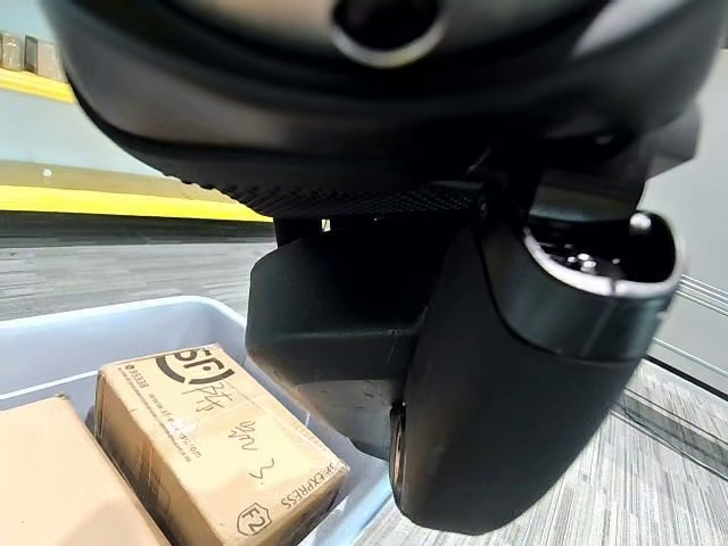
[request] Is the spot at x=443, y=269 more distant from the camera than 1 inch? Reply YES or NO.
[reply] YES
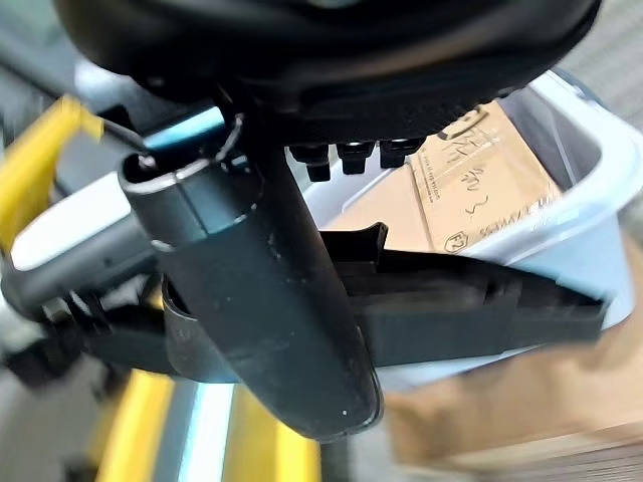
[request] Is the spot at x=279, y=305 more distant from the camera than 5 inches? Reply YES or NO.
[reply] NO
